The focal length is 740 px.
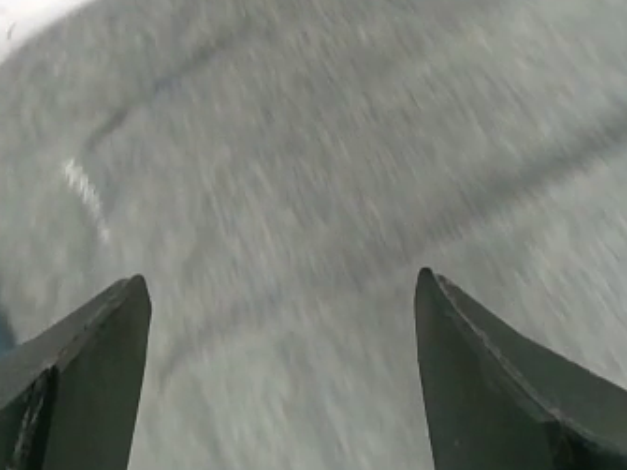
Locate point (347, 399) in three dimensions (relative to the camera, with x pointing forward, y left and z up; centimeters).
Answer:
(30.7, -1.4, -6.8)

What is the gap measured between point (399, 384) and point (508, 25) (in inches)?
5.83

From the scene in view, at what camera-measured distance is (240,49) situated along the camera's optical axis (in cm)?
27.5

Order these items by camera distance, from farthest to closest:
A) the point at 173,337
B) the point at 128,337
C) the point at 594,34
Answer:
the point at 173,337 > the point at 594,34 > the point at 128,337

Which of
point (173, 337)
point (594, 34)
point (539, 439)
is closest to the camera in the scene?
point (539, 439)

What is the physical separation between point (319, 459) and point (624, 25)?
0.690 feet

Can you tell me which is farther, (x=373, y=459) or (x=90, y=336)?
(x=373, y=459)

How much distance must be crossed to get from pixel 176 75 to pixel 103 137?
0.125ft

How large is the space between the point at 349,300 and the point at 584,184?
0.102 m

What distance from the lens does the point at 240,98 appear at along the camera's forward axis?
0.280m

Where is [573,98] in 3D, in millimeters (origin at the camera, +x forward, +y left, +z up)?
(278, -98, 52)

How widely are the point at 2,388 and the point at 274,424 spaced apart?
0.760 feet

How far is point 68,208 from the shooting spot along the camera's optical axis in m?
0.290

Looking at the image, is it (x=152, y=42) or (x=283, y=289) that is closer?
(x=152, y=42)

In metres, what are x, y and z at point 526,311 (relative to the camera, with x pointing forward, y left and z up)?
(0.297, -0.085, -0.030)

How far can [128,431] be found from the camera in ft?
0.422

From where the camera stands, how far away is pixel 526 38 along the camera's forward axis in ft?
0.897

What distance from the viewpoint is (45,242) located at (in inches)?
11.55

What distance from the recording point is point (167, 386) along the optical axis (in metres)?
0.307

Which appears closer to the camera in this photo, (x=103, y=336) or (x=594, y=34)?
(x=103, y=336)

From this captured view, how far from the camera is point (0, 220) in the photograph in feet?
0.956

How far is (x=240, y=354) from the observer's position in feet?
0.995

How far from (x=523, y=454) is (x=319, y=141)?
20.9 centimetres
